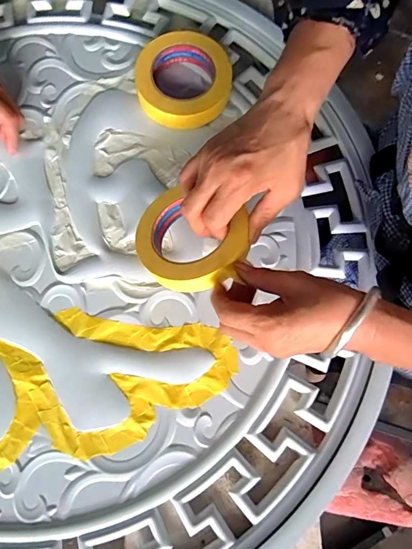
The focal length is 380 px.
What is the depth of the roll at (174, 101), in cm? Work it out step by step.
Edges: (183, 30), (183, 130)
Physical size ≈ 12.2 cm
Size in pixels = 130 - 30 = 100 px
Depth = focal length · physical size / size in pixels = 380 · 12.2 / 100 = 46.4 cm
